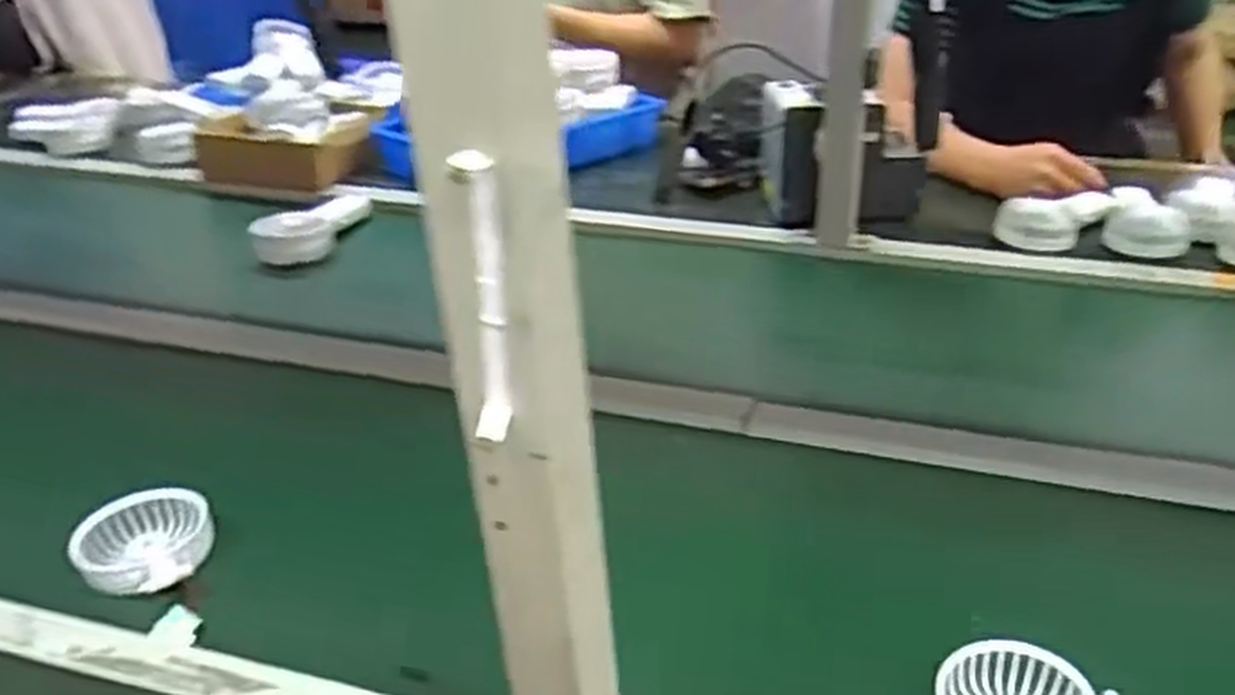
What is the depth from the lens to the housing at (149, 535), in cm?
72.7
